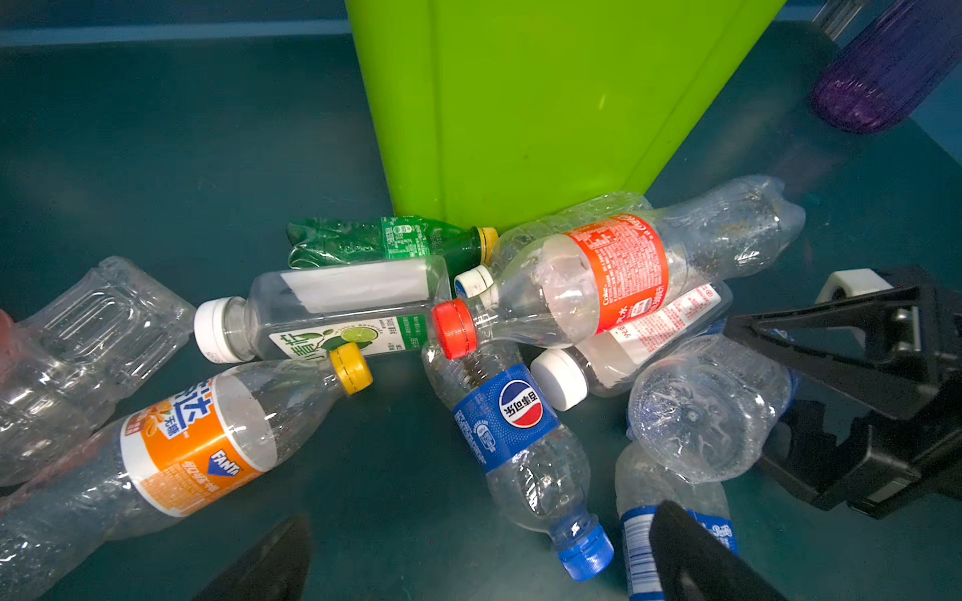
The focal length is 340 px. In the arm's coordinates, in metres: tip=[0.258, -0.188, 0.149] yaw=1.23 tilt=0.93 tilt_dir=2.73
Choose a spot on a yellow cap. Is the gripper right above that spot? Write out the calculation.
Yellow cap: pixel (352, 370)
Where the gripper would land: (448, 513)
Offset right in the image ≈ -0.062 m
Offset up in the image ≈ 0.074 m
Image right, in the arm's axes = (cos(yaw), sin(yaw)) = (cos(1.23), sin(1.23)) = (0.334, 0.942)
Image up, in the arm's axes = (-sin(yaw), cos(yaw)) = (-0.942, 0.334)
Move = offset right * image right + offset up * image up = -0.062 * (0.334, 0.942) + 0.074 * (-0.942, 0.334) = (-0.090, -0.034) m
New position = tip + move = (0.258, -0.188) + (-0.090, -0.034) = (0.168, -0.222) m
Distance to move = sqrt((-0.090)^2 + (-0.034)^2) = 0.096 m
Lined up (within 0.02 m)? 0.096 >= 0.02, so no
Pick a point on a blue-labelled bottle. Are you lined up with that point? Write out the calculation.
Blue-labelled bottle: pixel (529, 452)
Where the gripper would land: (448, 513)
Offset right in the image ≈ 0.041 m
Offset up in the image ≈ 0.028 m
Image right, in the arm's axes = (cos(yaw), sin(yaw)) = (cos(1.23), sin(1.23)) = (0.334, 0.942)
Image up, in the arm's axes = (-sin(yaw), cos(yaw)) = (-0.942, 0.334)
Move = offset right * image right + offset up * image up = 0.041 * (0.334, 0.942) + 0.028 * (-0.942, 0.334) = (-0.013, 0.048) m
New position = tip + move = (0.258, -0.188) + (-0.013, 0.048) = (0.245, -0.140) m
Distance to move = sqrt((-0.013)^2 + 0.048^2) = 0.050 m
Lined up (within 0.02 m)? 0.050 >= 0.02, so no
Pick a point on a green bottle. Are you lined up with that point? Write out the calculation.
Green bottle: pixel (328, 241)
Where the gripper would land: (448, 513)
Offset right in the image ≈ -0.088 m
Offset up in the image ≈ 0.156 m
Image right, in the arm's axes = (cos(yaw), sin(yaw)) = (cos(1.23), sin(1.23)) = (0.334, 0.942)
Image up, in the arm's axes = (-sin(yaw), cos(yaw)) = (-0.942, 0.334)
Move = offset right * image right + offset up * image up = -0.088 * (0.334, 0.942) + 0.156 * (-0.942, 0.334) = (-0.176, -0.031) m
New position = tip + move = (0.258, -0.188) + (-0.176, -0.031) = (0.082, -0.219) m
Distance to move = sqrt((-0.176)^2 + (-0.031)^2) = 0.179 m
Lined up (within 0.02 m)? 0.179 >= 0.02, so no
